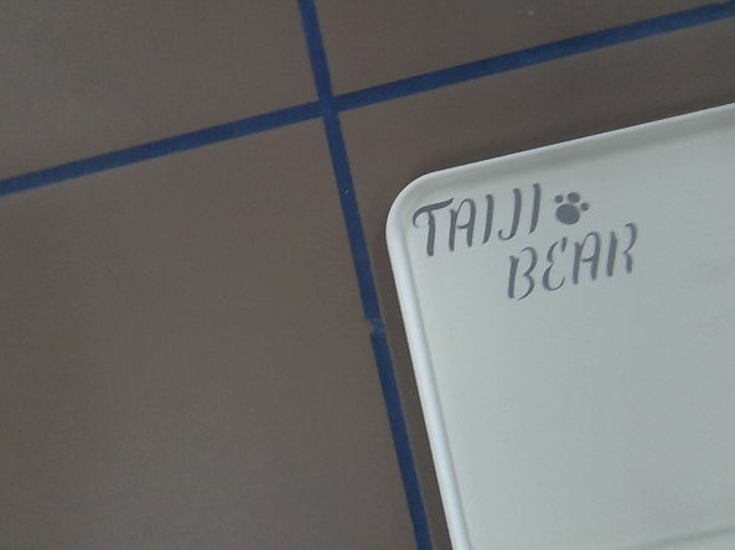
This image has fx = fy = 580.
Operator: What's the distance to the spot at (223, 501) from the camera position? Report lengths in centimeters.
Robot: The spot at (223, 501) has a depth from the camera of 39.9 centimeters.
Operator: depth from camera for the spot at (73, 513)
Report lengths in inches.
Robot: The range from the camera to the spot at (73, 513) is 15.9 inches.
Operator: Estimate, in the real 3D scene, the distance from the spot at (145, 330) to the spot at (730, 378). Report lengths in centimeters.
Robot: A string stretched from the spot at (145, 330) to the spot at (730, 378) would measure 39.3 centimeters.
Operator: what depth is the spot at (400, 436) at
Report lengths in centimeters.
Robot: The camera is separated from the spot at (400, 436) by 39.0 centimeters.
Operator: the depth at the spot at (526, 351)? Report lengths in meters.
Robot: From the viewpoint of this photo, the spot at (526, 351) is 0.383 meters away.
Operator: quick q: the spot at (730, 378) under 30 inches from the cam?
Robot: Yep.
